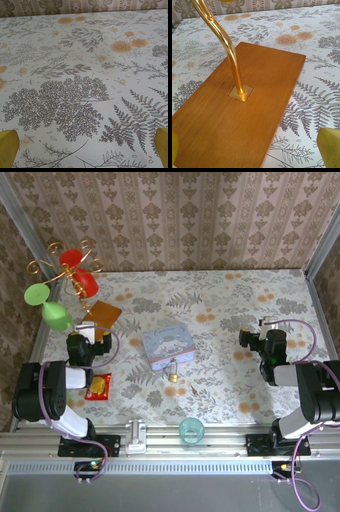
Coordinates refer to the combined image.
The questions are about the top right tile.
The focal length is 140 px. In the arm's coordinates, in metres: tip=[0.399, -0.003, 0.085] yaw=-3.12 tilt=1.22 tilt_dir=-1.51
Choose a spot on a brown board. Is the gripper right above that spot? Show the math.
Brown board: at (236, 114)
Spot straight below the gripper: (252, 159)
Error right in the image ≈ -0.017 m
Error up in the image ≈ 0.048 m
Image right, in the arm's axes = (cos(yaw), sin(yaw)) = (cos(-3.12), sin(-3.12)) = (-1.000, -0.022)
Image up, in the arm's axes = (-sin(yaw), cos(yaw)) = (0.022, -1.000)
Move = error right × image right + error up × image up = -0.017 × (-1.000, -0.022) + 0.048 × (0.022, -1.000) = (0.018, -0.048) m
Goal = tip + move = (0.399, -0.003) + (0.018, -0.048) = (0.417, -0.051) m
Distance to move = √(0.018² + (-0.048)²) = 0.051 m
Lined up (within 0.02 m)? 0.051 ≥ 0.02, so no
